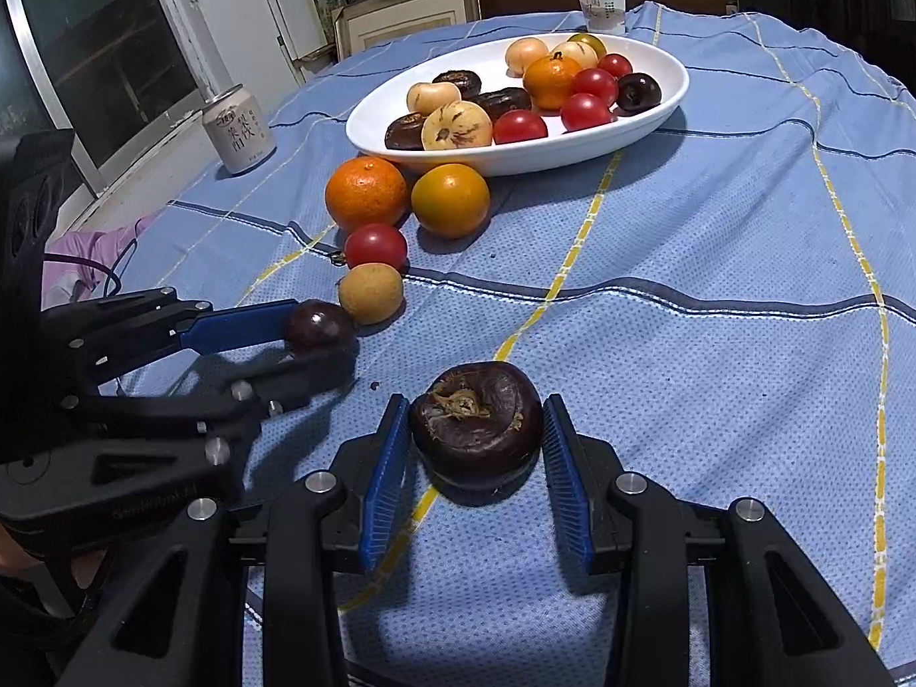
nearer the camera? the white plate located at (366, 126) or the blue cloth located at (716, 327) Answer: the blue cloth
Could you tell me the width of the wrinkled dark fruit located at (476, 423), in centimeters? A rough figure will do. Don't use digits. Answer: four centimetres
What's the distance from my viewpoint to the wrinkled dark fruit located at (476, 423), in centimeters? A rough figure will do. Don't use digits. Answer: eleven centimetres
